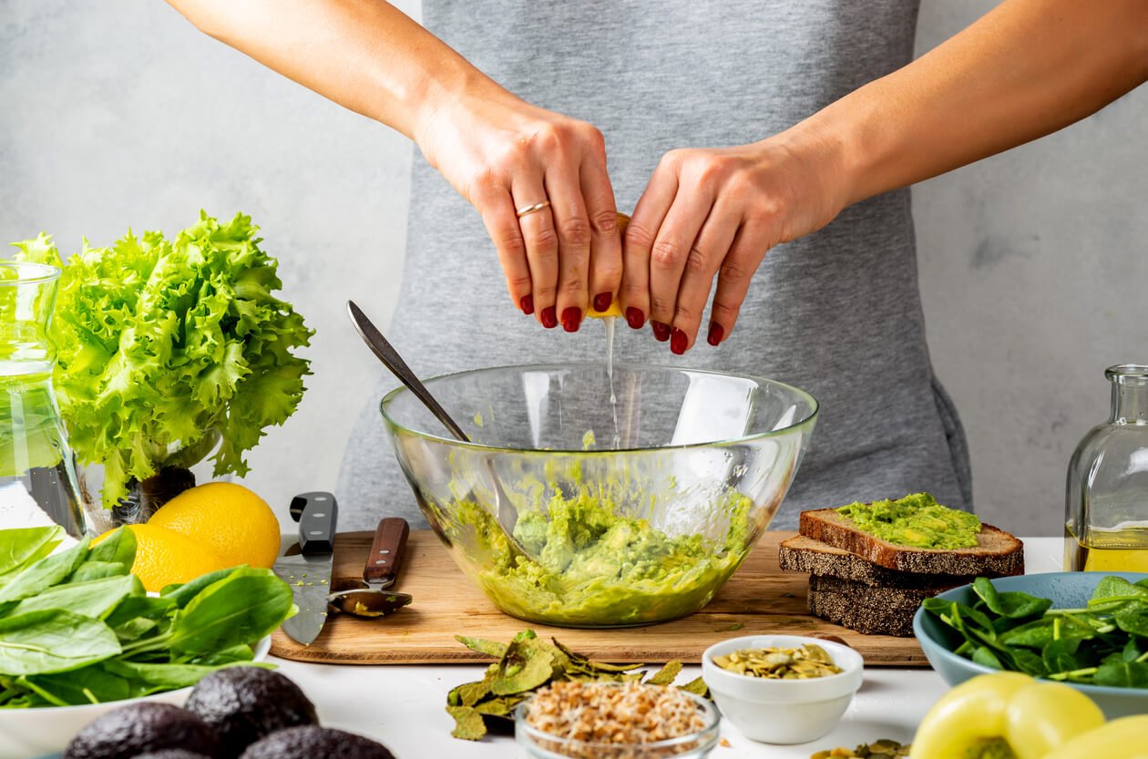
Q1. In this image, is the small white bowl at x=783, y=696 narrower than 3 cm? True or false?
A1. false

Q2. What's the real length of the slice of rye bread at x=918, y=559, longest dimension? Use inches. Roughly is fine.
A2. Approximately 4 in.

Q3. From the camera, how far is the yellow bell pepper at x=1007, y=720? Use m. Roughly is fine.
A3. I'd estimate 0.63 m.

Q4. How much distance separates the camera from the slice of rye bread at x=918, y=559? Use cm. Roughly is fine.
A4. Somewhere near 84 cm.

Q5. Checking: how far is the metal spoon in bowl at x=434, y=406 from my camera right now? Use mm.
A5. It's 928 mm away.

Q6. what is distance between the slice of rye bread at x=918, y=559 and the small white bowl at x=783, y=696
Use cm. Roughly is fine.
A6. Just about 15 cm.

